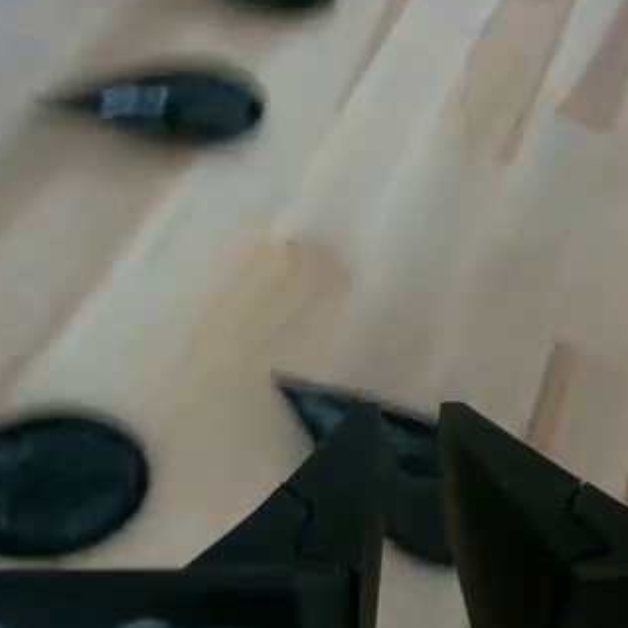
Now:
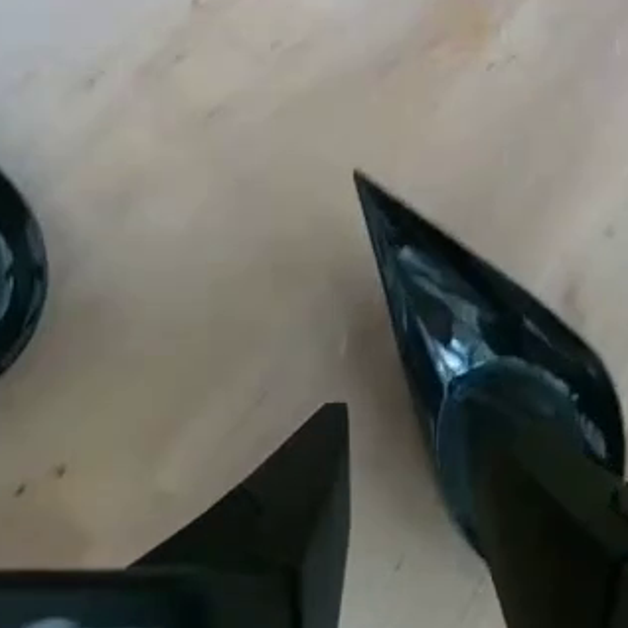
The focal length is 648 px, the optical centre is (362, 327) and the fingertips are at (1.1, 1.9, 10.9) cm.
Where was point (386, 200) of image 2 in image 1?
[305, 394]
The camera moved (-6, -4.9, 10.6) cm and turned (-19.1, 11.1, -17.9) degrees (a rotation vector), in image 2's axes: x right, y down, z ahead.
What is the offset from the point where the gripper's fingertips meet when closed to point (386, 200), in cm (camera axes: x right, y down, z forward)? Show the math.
Same point in image 1: (305, 394)
Lens distortion: small
Without the rotation = (305, 394) rotated by (19.1, -11.1, 17.9) degrees = (188, 133)
Parallax in x = 188 - 386 = -198 px
Pixels from centre = 188 - 362 = -174 px
Depth = (focal length · move right - pixels from centre · move ahead) / parallax = (648 · (-6) - (-174) · 10.6) / (-198) = (-3888 - (-1844.4)) / (-198) = -2043.6 / (-198) = 10.3 cm
Right of the camera = (x - centre x) · depth / focal length = (386 - 362) · 10.3 / 648 = 0.4 cm
Down from the camera = (y - centre y) · depth / focal length = (200 - 327) · 10.3 / 648 = -2.0 cm
From the fingertips = (right, down, depth) - fingertips = (0.4, -2.0, 10.3) - (1.1, 1.9, 10.9) = (-0.7, -3.9, -0.6) cm
Would closing now pinch that exact spot? no
